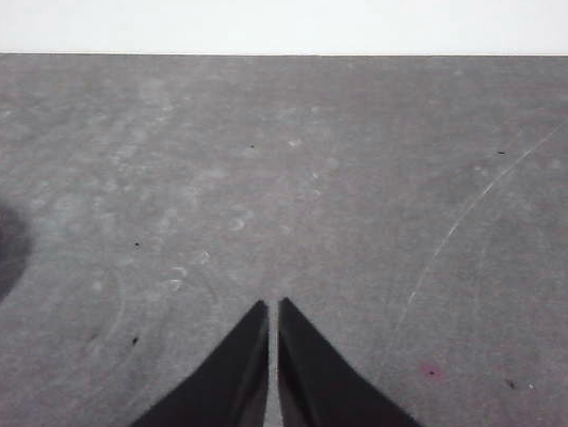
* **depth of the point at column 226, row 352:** 9.4 centimetres.
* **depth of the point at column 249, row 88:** 59.1 centimetres.
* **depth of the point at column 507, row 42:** 64.6 centimetres.
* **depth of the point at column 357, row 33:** 65.8 centimetres.
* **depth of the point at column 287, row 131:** 48.6 centimetres.
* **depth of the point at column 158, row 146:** 46.4 centimetres.
